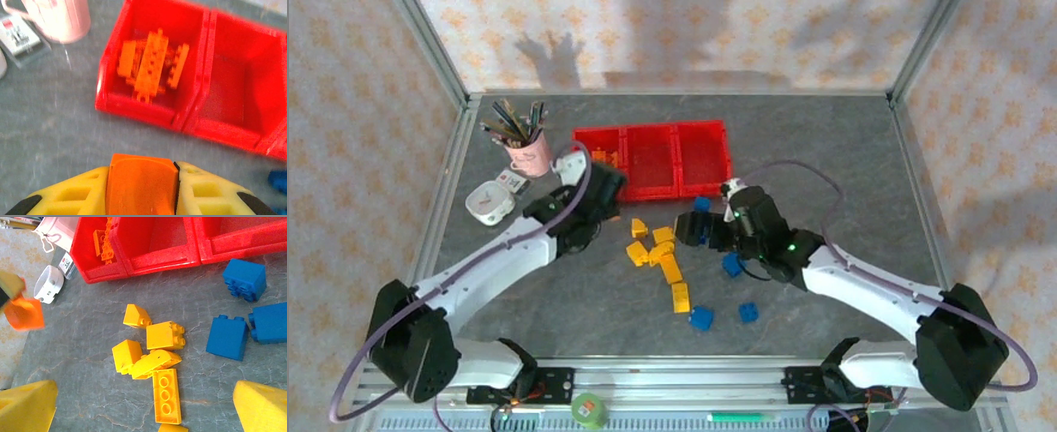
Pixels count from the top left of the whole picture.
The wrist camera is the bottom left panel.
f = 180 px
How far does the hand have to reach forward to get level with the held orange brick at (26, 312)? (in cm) 10.1 cm.
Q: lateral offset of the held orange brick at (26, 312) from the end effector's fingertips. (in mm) 126 mm left.
